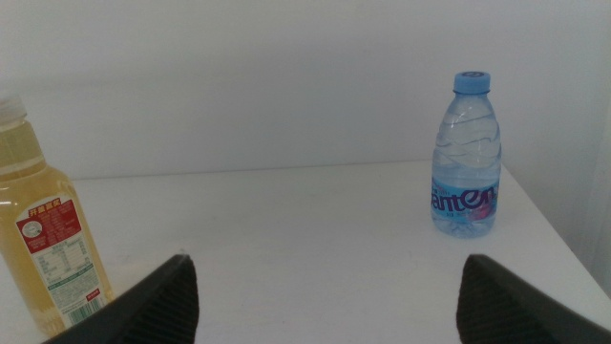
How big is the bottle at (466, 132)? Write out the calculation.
True size: about 16.6 cm
Edges: (466, 72), (466, 237)
Size in pixels = 237 - 72 = 165 px
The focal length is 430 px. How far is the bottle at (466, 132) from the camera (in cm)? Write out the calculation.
Depth = focal length * true size / size in pixels = 430 * 16.6 / 165 = 43.3 cm
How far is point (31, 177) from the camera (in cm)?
29.4
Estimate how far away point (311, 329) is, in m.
0.350
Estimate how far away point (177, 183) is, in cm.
63.4
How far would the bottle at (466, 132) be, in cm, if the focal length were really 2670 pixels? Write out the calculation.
Depth = focal length * true size / size in pixels = 2670 * 16.6 / 165 = 268.6 cm
